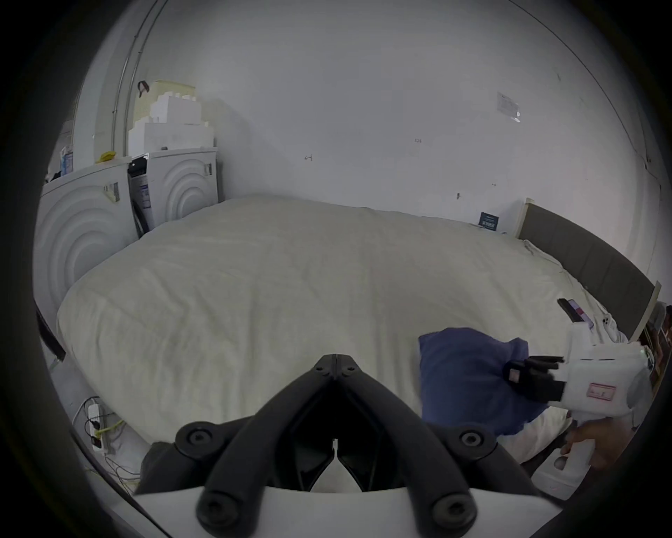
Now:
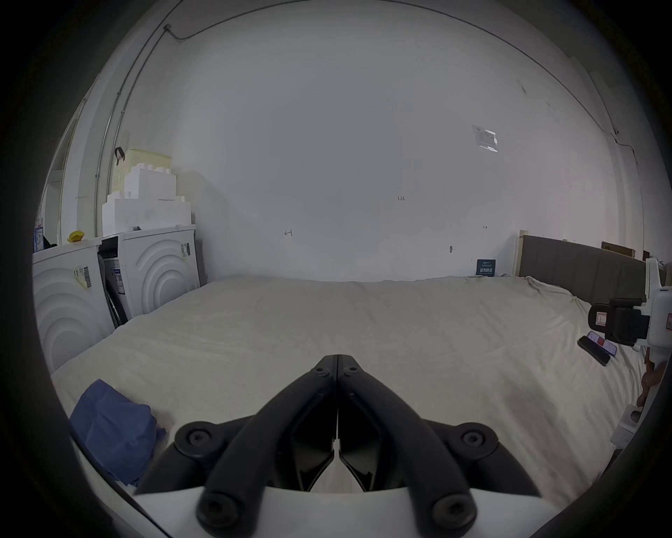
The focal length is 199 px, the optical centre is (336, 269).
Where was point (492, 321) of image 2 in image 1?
[483, 256]
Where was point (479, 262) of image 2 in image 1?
[483, 215]
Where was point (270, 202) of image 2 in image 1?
[294, 128]
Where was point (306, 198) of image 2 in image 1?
[329, 127]
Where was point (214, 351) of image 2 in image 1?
[244, 240]
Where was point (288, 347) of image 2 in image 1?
[309, 239]
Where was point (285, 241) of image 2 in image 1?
[305, 165]
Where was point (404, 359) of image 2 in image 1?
[404, 258]
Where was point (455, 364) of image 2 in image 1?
[445, 271]
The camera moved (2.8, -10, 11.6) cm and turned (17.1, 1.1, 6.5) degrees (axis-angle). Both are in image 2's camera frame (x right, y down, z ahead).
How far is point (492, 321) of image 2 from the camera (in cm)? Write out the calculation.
Same point in image 1: (483, 256)
Lens distortion: too large to triangulate
Depth ≈ 52.0 cm
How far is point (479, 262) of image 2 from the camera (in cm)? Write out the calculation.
Same point in image 1: (483, 215)
Lens distortion: too large to triangulate
Depth ≈ 110.9 cm
